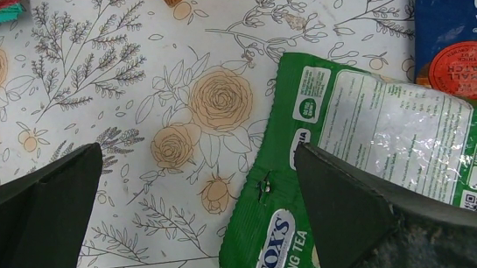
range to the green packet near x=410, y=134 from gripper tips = 3.7 inches
